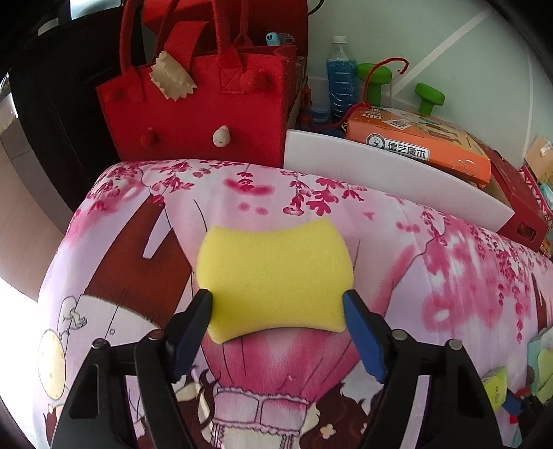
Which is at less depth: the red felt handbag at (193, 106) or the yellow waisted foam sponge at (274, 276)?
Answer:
the yellow waisted foam sponge
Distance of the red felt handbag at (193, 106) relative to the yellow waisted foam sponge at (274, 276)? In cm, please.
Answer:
22.7cm
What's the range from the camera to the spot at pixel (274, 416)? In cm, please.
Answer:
9.7cm
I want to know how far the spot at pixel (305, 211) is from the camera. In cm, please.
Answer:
18.9cm
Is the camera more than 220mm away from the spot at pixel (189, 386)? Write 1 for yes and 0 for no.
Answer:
0
